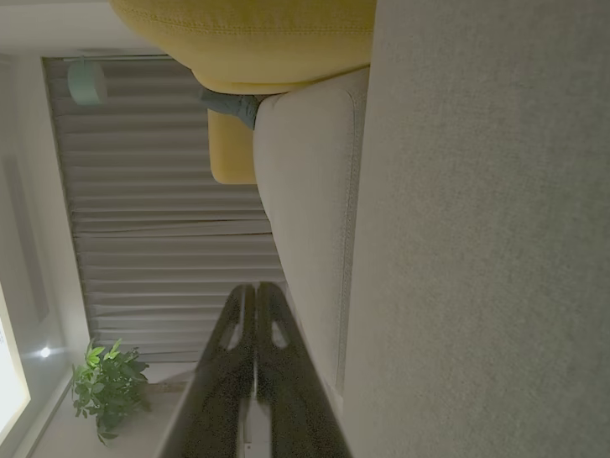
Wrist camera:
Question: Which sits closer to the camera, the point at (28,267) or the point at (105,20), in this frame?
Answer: the point at (105,20)

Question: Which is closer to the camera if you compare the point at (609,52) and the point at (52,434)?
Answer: the point at (609,52)

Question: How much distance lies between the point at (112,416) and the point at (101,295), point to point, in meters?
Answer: roughly 1.2 metres

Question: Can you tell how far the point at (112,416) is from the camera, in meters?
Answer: roughly 3.3 metres

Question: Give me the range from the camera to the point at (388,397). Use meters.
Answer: roughly 0.3 metres

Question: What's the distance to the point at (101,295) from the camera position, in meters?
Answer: roughly 3.9 metres

